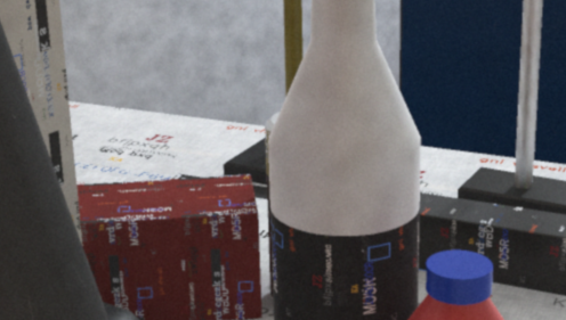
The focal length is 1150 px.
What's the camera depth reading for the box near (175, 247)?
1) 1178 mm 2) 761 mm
2) 761 mm

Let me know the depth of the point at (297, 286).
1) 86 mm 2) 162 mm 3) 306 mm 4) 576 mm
4) 576 mm

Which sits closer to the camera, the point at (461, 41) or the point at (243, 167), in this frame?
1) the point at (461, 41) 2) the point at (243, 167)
2) the point at (243, 167)

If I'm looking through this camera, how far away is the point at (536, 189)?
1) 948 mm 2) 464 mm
1) 948 mm

